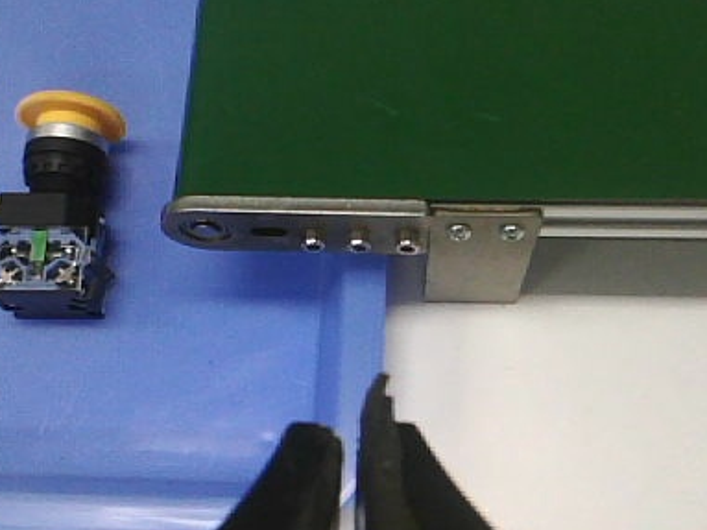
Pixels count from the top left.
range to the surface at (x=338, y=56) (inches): 11.4
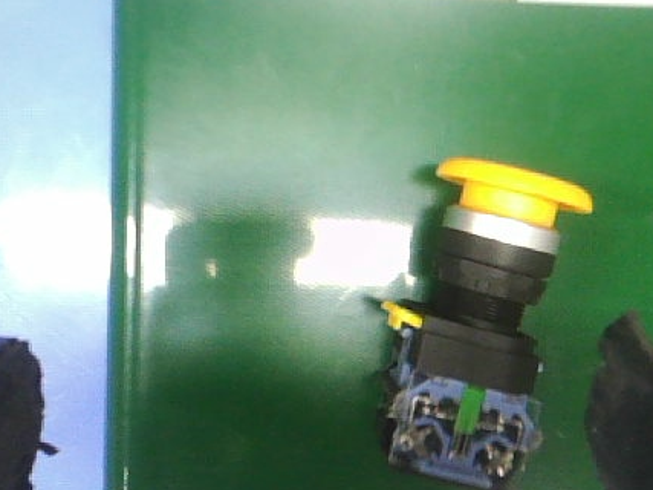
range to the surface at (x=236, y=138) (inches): 7.9
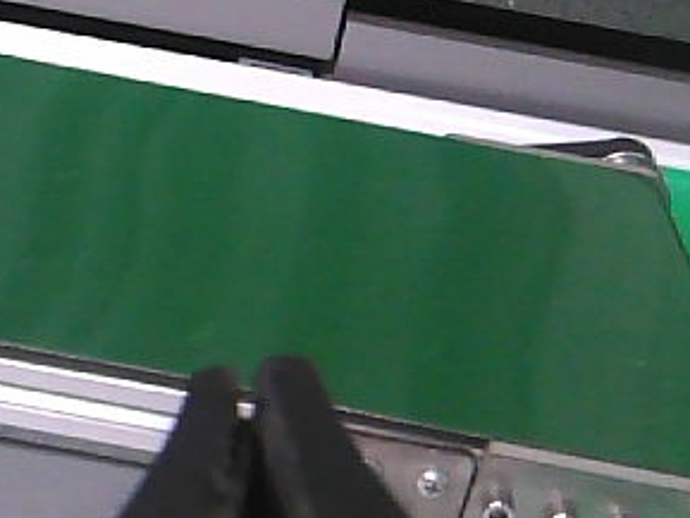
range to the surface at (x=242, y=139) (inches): 15.1
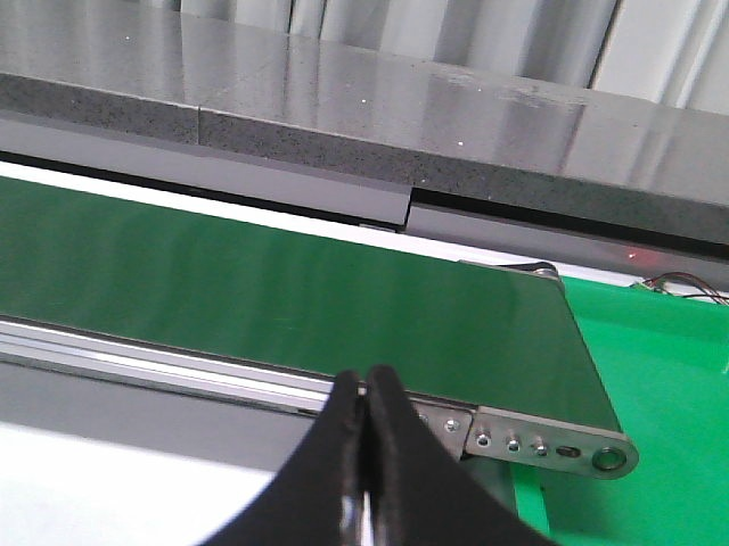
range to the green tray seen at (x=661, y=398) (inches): 16.6
